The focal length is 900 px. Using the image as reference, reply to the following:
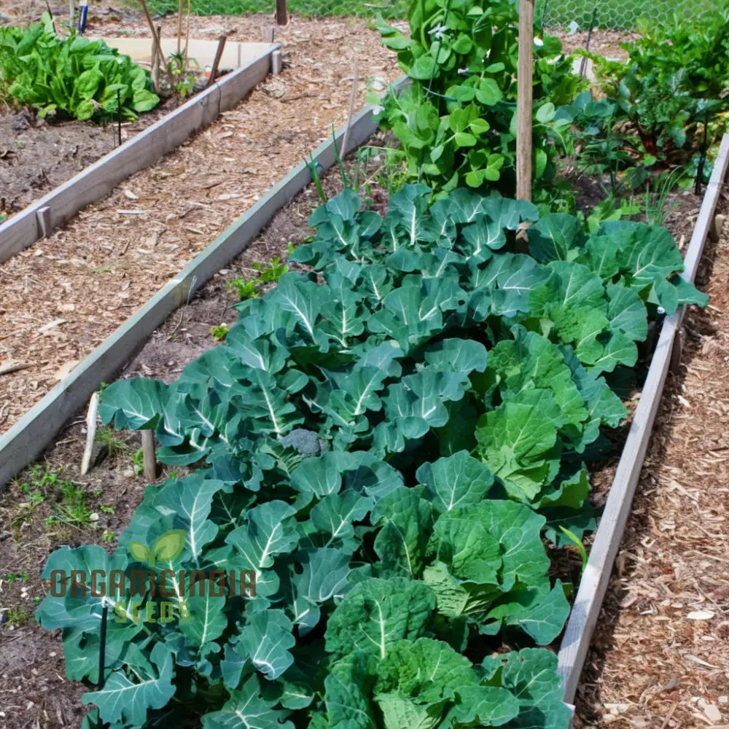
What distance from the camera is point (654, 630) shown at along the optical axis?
8.65ft

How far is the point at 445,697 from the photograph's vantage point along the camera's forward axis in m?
1.93

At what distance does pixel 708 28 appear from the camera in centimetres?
498

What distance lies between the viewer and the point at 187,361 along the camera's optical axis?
3.54 metres

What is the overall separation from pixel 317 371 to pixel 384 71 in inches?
159

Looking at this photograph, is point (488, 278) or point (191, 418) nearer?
point (191, 418)

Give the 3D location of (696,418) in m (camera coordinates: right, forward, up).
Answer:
(1.28, 3.46, -0.21)

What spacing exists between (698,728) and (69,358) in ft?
8.55

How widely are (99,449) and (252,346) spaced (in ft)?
2.29

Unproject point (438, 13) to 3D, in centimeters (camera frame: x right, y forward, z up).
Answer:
(33, 398, 156)

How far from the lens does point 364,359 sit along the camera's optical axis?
2.87 metres

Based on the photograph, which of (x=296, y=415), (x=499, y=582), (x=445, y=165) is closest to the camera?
(x=499, y=582)

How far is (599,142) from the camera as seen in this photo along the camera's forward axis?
4785mm

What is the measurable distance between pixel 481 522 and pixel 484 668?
1.25 feet

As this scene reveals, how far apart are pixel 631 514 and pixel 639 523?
0.14 feet

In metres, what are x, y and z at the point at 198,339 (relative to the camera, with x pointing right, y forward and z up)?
(-0.68, 3.68, 0.10)

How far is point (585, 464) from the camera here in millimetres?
3127

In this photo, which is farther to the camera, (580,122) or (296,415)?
(580,122)

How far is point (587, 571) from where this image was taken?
2.52 metres

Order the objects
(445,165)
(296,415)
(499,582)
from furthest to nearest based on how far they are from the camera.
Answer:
(445,165)
(296,415)
(499,582)

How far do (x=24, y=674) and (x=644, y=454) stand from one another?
2094 mm

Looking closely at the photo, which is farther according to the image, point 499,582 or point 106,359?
point 106,359

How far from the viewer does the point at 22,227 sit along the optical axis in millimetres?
4234
